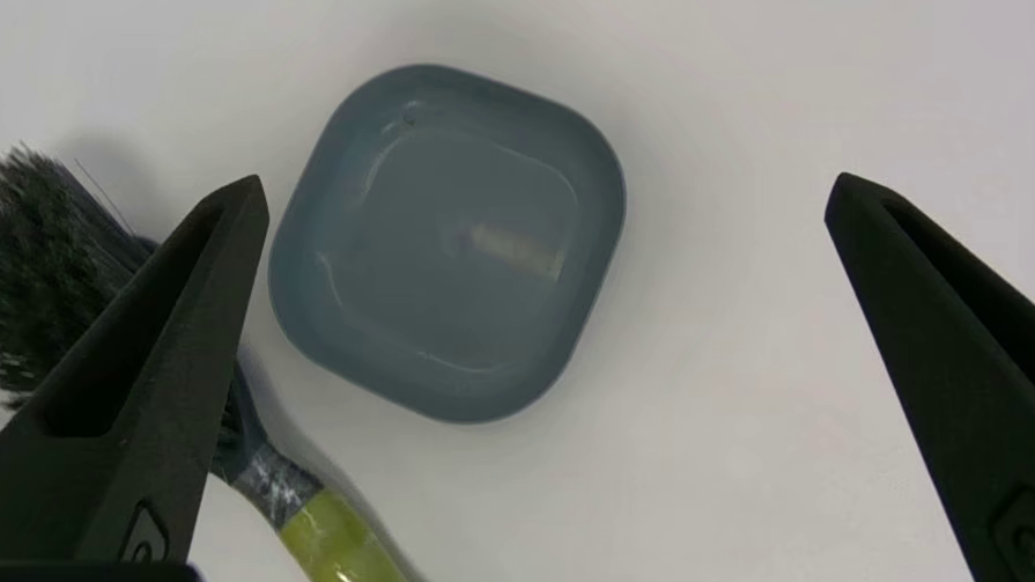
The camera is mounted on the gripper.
width across the grey-blue plate: 13.6 cm
Euclidean the brush at pixel (41, 260)–the grey-blue plate at pixel (451, 223): 16.0 cm
more distant of the lime-green handle / the grey-blue plate: the grey-blue plate
distance camera to the brush: 28.2 cm
